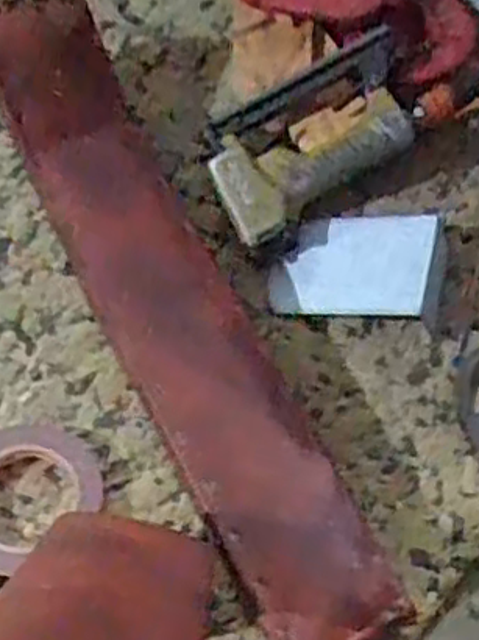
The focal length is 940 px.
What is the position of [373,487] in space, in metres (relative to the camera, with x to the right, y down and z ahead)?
(0.105, 0.132, 0.724)

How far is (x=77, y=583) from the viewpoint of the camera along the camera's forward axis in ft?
1.41

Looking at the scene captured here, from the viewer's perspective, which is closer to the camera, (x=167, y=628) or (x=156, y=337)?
(x=167, y=628)

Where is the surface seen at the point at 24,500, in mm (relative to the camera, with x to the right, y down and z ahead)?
(-170, 143, 739)

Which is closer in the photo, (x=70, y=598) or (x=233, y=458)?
(x=70, y=598)

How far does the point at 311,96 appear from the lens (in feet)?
2.73

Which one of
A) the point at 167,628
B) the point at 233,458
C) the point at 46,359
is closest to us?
the point at 167,628

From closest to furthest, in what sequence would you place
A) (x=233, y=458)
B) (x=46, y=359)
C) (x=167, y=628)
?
(x=167, y=628) < (x=233, y=458) < (x=46, y=359)

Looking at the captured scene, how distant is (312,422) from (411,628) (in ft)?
0.58

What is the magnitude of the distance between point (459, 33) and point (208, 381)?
418 mm

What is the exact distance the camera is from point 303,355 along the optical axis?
775mm

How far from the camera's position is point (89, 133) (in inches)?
32.03

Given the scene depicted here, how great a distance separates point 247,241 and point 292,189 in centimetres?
5.8

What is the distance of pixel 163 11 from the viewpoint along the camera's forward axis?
97.5cm

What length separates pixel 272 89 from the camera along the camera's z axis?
84.2cm

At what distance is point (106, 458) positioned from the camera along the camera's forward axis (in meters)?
0.74

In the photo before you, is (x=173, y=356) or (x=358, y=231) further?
(x=358, y=231)

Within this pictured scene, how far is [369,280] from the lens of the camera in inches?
31.81

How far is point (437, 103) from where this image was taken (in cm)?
80.8

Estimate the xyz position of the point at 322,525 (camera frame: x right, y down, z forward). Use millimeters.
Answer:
(61, 152, 678)

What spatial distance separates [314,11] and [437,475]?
425 mm

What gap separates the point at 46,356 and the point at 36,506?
0.419 feet

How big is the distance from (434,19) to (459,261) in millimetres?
235
